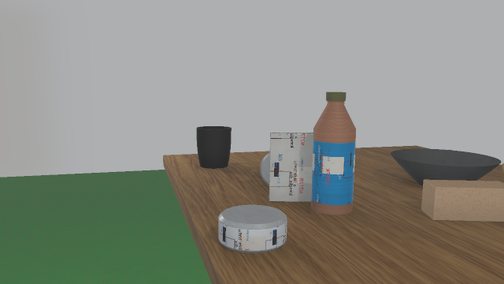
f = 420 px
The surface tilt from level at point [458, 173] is 46 degrees.
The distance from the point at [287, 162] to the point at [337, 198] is 10 cm.
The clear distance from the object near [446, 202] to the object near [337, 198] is 11 cm.
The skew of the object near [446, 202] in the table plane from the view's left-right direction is 3 degrees.
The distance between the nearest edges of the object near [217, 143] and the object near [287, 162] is 27 cm.
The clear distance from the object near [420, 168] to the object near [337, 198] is 17 cm.
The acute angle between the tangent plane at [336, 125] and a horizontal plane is 62 degrees.
